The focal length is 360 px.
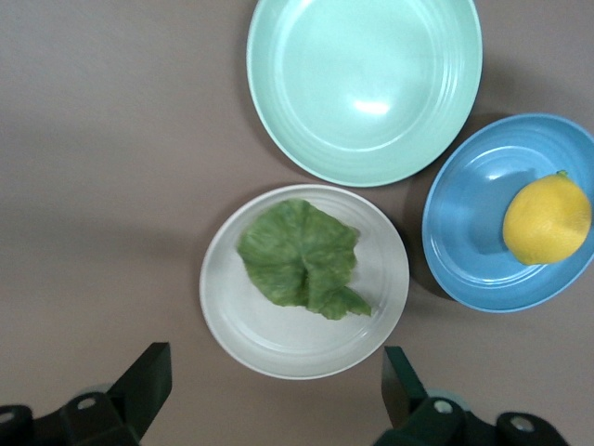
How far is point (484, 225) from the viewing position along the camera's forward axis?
366mm

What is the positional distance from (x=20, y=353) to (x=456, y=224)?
44.9cm

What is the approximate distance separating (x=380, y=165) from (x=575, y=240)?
0.600 feet

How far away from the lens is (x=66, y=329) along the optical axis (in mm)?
348

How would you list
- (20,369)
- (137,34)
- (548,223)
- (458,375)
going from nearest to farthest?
(137,34) → (548,223) → (20,369) → (458,375)

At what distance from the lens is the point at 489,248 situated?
0.373 meters

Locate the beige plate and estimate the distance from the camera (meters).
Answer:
(277, 338), 0.367 meters

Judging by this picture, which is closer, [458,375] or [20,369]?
[20,369]

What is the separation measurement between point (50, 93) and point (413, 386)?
0.345m

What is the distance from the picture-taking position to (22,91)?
0.964 feet

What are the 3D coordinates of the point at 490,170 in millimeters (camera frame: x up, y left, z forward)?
(56, -188, 353)

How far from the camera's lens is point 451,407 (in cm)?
10.3

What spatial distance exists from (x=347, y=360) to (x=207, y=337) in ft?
0.479

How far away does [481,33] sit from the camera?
0.303m

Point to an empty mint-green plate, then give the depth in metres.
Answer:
(363, 84), 0.318 metres

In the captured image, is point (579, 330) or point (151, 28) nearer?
point (151, 28)

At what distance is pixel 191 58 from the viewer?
303 mm

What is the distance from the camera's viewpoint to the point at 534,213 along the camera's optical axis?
32.1 cm

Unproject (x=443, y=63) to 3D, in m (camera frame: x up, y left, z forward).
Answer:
(0.146, -0.128, 0.319)

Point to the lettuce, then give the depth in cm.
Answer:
[303, 255], 33.9 cm
